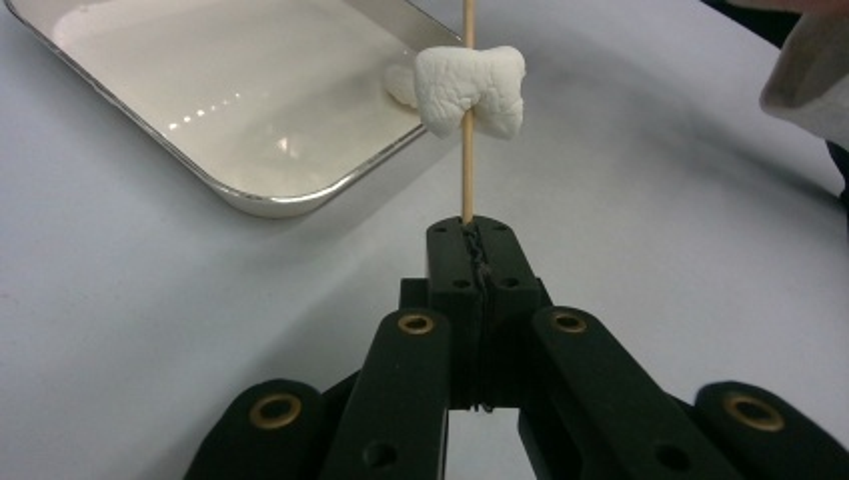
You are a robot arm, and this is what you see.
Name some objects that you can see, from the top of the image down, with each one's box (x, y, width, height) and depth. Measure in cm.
metal tray: [6, 0, 453, 218]; 18.6 cm
white marshmallow: [414, 46, 111, 94]; 12.6 cm
white marshmallow: [382, 64, 34, 44]; 21.5 cm

